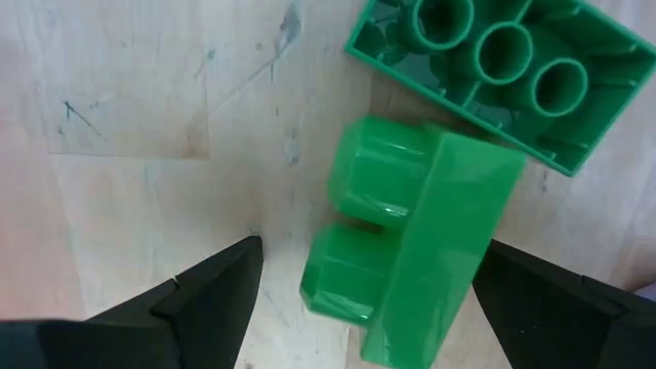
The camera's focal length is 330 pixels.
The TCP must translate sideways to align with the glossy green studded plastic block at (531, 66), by 4 cm to the right.
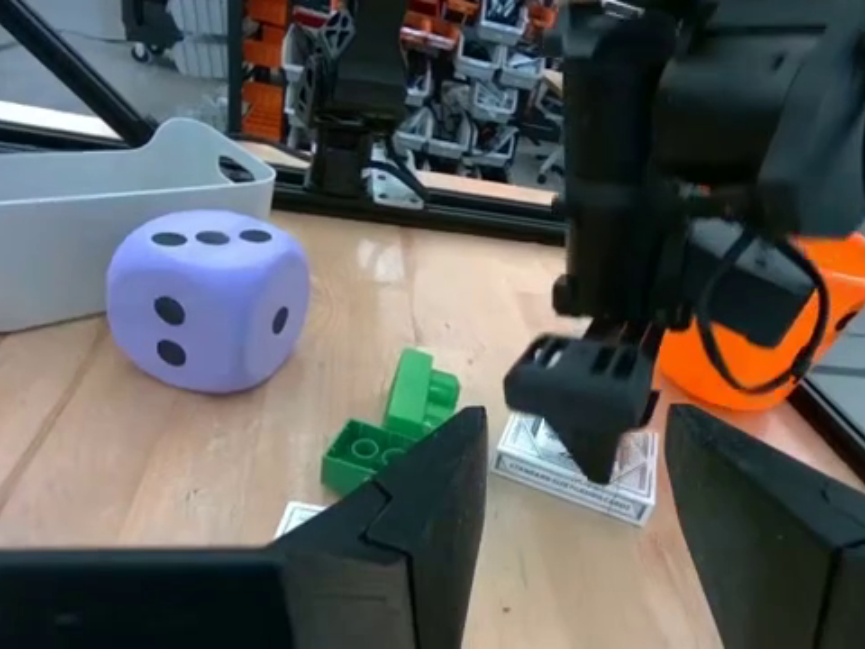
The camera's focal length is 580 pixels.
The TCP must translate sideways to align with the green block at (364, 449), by 9 cm to the left.
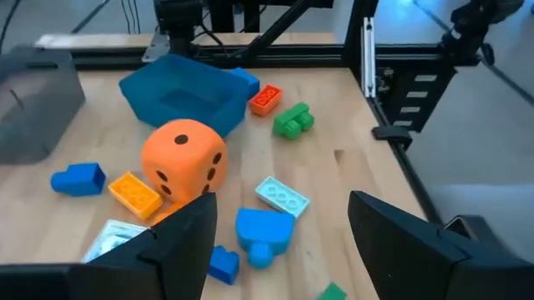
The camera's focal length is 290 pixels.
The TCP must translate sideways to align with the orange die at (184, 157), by 9 cm to the left.
